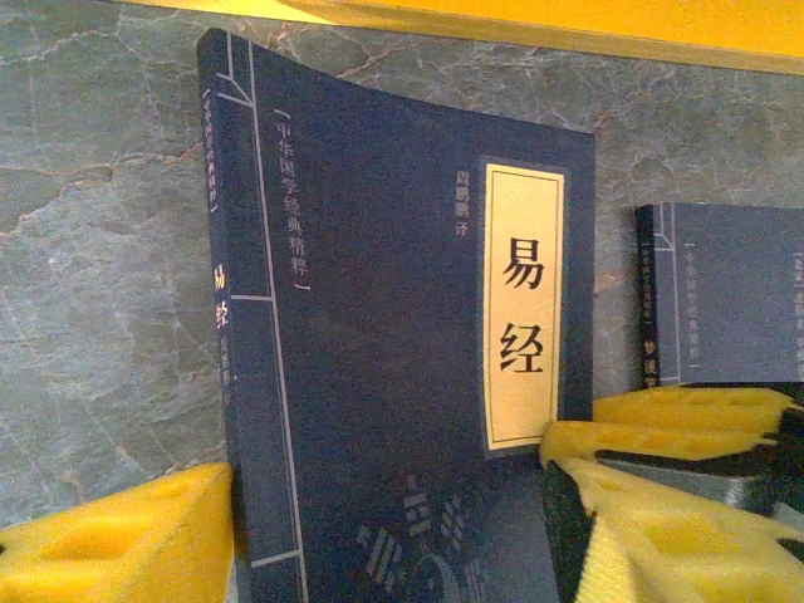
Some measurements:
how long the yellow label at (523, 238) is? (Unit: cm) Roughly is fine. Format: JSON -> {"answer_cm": 9}
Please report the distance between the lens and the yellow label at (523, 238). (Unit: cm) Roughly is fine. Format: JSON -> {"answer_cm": 16}
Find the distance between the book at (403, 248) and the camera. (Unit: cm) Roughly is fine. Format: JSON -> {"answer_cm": 14}
